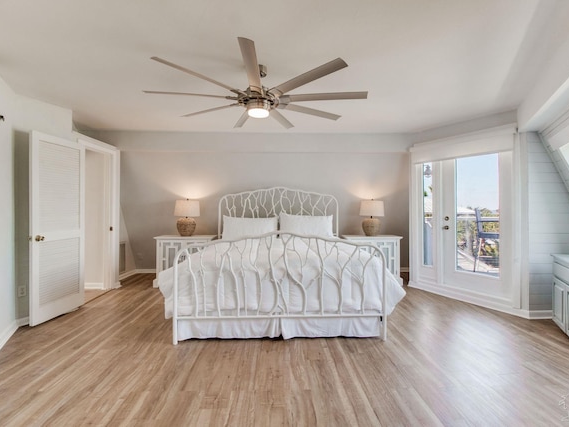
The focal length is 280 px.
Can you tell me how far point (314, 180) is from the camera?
14.8ft

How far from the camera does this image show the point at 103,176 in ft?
13.6

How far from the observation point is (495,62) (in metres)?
2.12

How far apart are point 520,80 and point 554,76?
1.27 feet

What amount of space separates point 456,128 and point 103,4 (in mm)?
3830

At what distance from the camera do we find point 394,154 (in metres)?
4.31

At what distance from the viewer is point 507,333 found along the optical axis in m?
2.59

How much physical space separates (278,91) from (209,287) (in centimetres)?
170

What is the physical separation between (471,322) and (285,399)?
2.22 m

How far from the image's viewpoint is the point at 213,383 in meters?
1.90

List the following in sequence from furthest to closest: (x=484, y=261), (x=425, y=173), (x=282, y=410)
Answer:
1. (x=425, y=173)
2. (x=484, y=261)
3. (x=282, y=410)

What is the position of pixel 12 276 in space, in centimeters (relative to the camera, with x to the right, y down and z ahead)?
(-257, 60, 278)

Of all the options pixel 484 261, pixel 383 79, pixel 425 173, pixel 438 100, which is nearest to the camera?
pixel 383 79

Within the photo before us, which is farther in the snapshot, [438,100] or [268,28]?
[438,100]

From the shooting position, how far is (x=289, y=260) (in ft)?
8.44

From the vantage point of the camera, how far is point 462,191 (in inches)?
140

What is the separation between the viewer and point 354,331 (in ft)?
8.25

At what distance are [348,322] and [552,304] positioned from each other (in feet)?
7.45

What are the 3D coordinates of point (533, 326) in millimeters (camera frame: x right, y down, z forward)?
(2500, 1132, 2737)

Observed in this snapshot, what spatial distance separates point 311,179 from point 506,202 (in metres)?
2.55

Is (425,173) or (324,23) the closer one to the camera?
(324,23)

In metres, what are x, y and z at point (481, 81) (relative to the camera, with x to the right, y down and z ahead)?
(1.75, -1.17, 2.44)

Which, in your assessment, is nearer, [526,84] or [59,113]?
[526,84]
